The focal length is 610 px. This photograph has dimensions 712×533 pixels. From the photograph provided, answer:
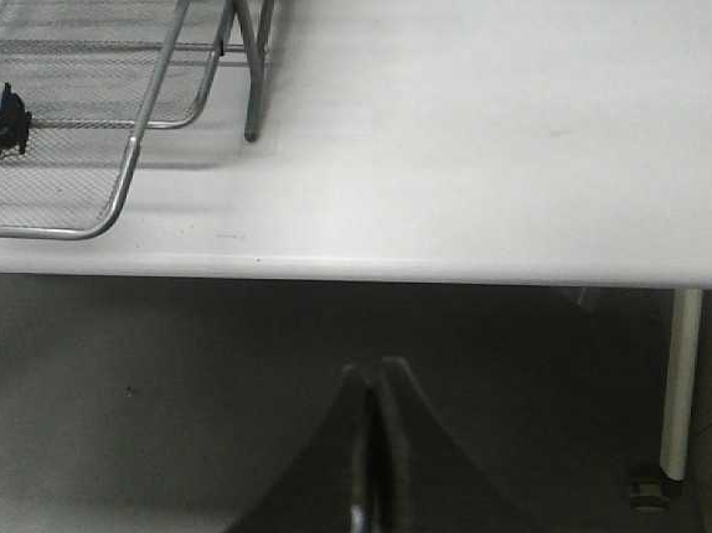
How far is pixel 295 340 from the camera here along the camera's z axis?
120.6 cm

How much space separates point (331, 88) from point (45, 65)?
0.256 metres

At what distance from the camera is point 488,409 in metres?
1.119

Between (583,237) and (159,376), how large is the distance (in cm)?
97.9

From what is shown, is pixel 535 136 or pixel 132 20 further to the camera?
pixel 132 20

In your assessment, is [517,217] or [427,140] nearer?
[517,217]

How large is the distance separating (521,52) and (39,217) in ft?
1.360

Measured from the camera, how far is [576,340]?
3.784 ft

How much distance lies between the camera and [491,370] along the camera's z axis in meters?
1.145

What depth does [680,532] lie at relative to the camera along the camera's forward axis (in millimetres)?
980

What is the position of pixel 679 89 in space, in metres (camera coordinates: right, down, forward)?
(0.263, -0.144, 0.492)

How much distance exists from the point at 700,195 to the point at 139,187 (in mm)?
418

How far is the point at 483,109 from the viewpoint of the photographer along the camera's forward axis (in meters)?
0.495

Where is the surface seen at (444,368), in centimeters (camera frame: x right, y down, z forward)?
(16.7, 19.2, 115.6)

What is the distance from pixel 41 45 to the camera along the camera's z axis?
556 millimetres

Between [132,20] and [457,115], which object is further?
[132,20]

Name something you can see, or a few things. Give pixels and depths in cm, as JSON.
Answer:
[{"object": "dark floor", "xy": [125, 394], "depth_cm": 120.0}]

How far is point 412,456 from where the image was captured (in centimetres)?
8.1
